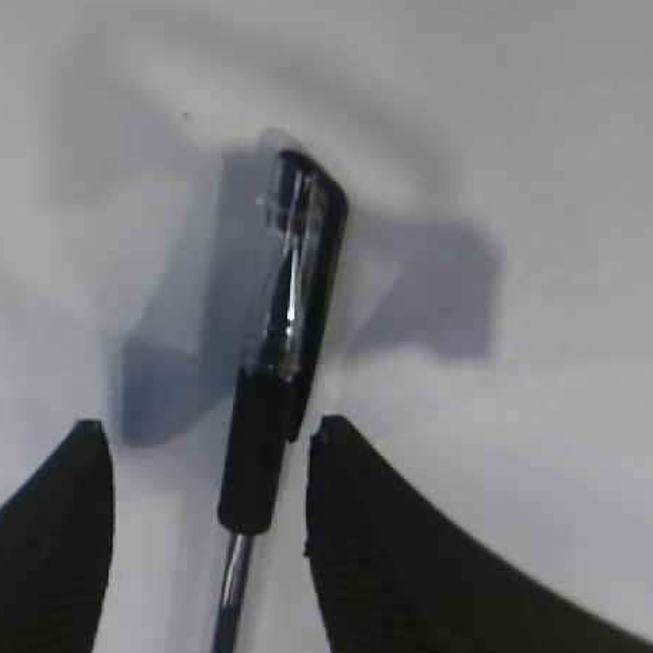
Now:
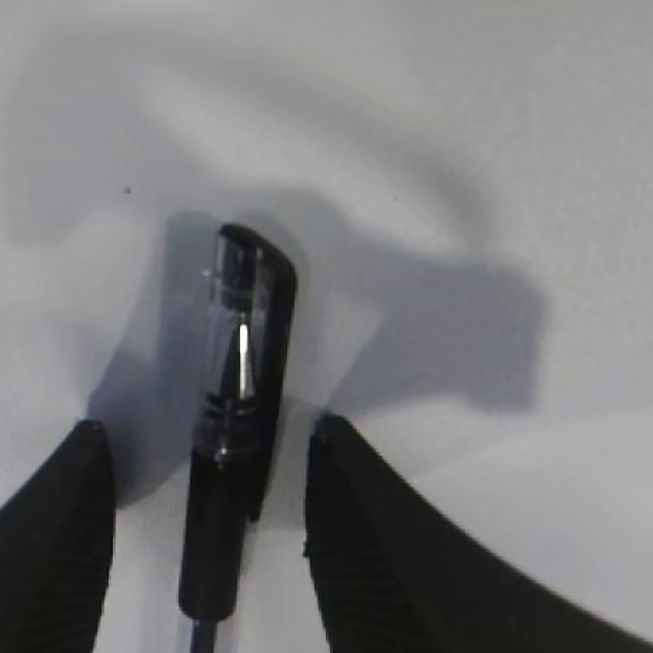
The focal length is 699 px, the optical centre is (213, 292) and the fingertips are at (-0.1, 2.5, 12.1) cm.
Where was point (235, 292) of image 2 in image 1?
[291, 213]
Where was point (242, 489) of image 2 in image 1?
[284, 407]
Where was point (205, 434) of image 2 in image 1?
[253, 353]
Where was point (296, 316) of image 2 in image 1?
[344, 244]
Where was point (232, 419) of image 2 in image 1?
[280, 338]
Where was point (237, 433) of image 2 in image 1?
[284, 352]
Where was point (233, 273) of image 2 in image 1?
[290, 195]
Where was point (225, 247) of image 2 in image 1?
[283, 170]
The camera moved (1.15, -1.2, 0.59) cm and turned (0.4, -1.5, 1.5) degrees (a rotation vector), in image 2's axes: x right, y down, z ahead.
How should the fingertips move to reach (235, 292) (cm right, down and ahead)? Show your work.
Match in image 1: (291, 213)
Lens distortion: small
With the camera's turn undone = (291, 213) rotated by (-0.4, 1.5, -1.5) degrees = (307, 215)
Disparity in y = 215 - 292 = -77 px
Pixels from centre = 215 - 292 = -77 px
Depth = (focal length · move down - pixels from centre · move ahead) / disparity = (699 · (-1.2) - (-77) · 0.59) / (-77) = (-838.8 - (-45.43)) / (-77) = -793.37 / (-77) = 10.3 cm
Right of the camera = (x - centre x) · depth / focal length = (235 - 213) · 10.3 / 699 = 0.3 cm
Down from the camera = (y - centre y) · depth / focal length = (292 - 292) · 10.3 / 699 = 0.0 cm
Offset = (right, down, depth) - fingertips = (0.3, 0.0, 10.3) - (-0.1, 2.5, 12.1) = (0.4, -2.5, -1.8) cm
Between the fingers? no
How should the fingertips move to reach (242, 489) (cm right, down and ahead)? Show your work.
Match in image 1: (284, 407)
Lens distortion: small
With the camera's turn undone = (284, 407) rotated by (-0.4, 1.5, -1.5) degrees = (306, 410)
Disparity in y = 410 - 489 = -79 px
Pixels from centre = 410 - 292 = 118 px
Depth = (focal length · move down - pixels from centre · move ahead) / disparity = (699 · (-1.2) - 118 · 0.59) / (-79) = (-838.8 - 69.62) / (-79) = -908.42 / (-79) = 11.5 cm
Right of the camera = (x - centre x) · depth / focal length = (242 - 213) · 11.5 / 699 = 0.5 cm
Down from the camera = (y - centre y) · depth / focal length = (489 - 292) · 11.5 / 699 = 3.2 cm
Offset = (right, down, depth) - fingertips = (0.5, 3.2, 11.5) - (-0.1, 2.5, 12.1) = (0.6, 0.7, -0.6) cm
Between the fingers? yes
